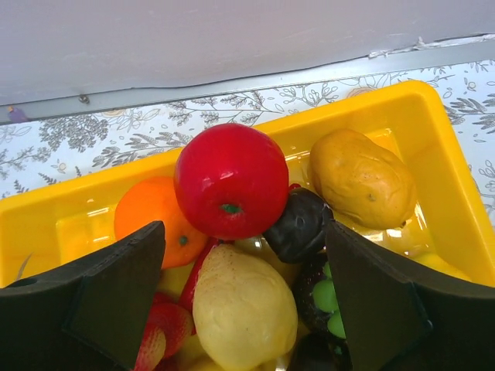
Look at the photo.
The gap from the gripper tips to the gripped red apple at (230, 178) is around 0.04 m.
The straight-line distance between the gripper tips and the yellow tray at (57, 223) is 0.24 m.
